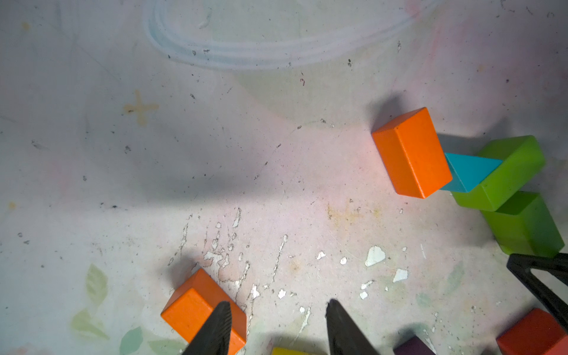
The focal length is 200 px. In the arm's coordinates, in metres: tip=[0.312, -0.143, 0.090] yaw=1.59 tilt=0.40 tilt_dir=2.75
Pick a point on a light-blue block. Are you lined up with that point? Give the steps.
Light-blue block: at (470, 169)
Spot straight below the gripper: (264, 239)
Offset right in the picture ≈ 0.164 m
Offset up in the picture ≈ 0.055 m
Picture right, in the arm's axes = (cos(yaw), sin(yaw)) = (cos(1.59), sin(1.59)) = (-0.019, 1.000)
Picture up, in the arm's axes = (-sin(yaw), cos(yaw)) = (-1.000, -0.019)
Move = offset right · picture right + offset up · picture up = 0.164 · (-0.019, 1.000) + 0.055 · (-1.000, -0.019) = (-0.058, 0.163) m
Target = tip + move = (0.312, -0.143) + (-0.058, 0.163) = (0.254, 0.020) m
Length of the move = √((-0.058)² + 0.163²) = 0.173 m
Lined up (within 0.02 m)? 0.173 ≥ 0.02, so no
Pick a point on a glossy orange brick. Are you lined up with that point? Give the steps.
Glossy orange brick: at (407, 141)
Spot straight below the gripper: (264, 239)
Offset right in the picture ≈ 0.105 m
Offset up in the picture ≈ 0.075 m
Picture right, in the arm's axes = (cos(yaw), sin(yaw)) = (cos(1.59), sin(1.59)) = (-0.019, 1.000)
Picture up, in the arm's axes = (-sin(yaw), cos(yaw)) = (-1.000, -0.019)
Move = offset right · picture right + offset up · picture up = 0.105 · (-0.019, 1.000) + 0.075 · (-1.000, -0.019) = (-0.077, 0.104) m
Target = tip + move = (0.312, -0.143) + (-0.077, 0.104) = (0.235, -0.039) m
Length of the move = √((-0.077)² + 0.104²) = 0.129 m
Lined up (within 0.02 m)? 0.129 ≥ 0.02, so no
